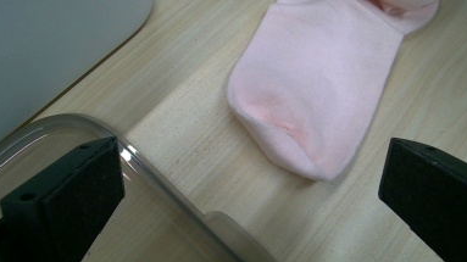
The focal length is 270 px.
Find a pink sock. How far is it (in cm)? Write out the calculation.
Pixel: (311, 71)
Edges: (259, 26), (380, 95)
Size in the image = sqrt((380 - 259)**2 + (95 - 26)**2) = 139 px
True size ~ 8.3 cm
Distance = focal length * true size / size in the image = 270 * 8.3 / 139 = 16.1 cm
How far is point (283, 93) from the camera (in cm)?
15.0
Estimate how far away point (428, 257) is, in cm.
12.6
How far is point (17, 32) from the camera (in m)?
0.101
